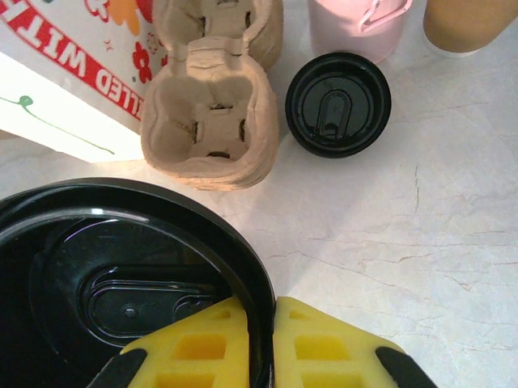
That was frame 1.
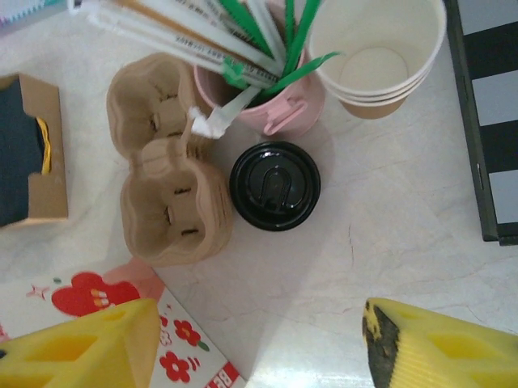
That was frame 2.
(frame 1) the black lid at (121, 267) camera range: 0.105 metres
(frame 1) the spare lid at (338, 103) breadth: 0.089 metres
